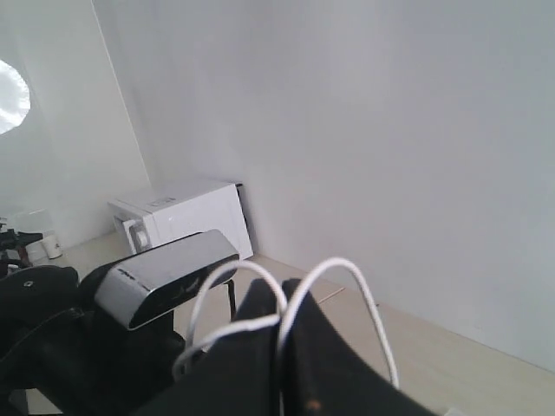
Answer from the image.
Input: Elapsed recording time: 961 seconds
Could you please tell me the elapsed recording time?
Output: 961 seconds
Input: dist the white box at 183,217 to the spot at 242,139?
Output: roughly 11.1 inches
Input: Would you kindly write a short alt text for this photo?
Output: A tilted view of a room with pale walls, with dark equipment and looping white cables in the foreground.
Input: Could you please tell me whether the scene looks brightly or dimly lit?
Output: Brightly lit
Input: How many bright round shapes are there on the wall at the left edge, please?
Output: Just one
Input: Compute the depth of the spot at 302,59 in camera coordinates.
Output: Depth: 35.5 inches.
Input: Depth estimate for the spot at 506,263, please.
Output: Estimated at 26.3 inches.
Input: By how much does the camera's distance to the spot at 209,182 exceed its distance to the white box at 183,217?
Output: Something like 7.3 inches.
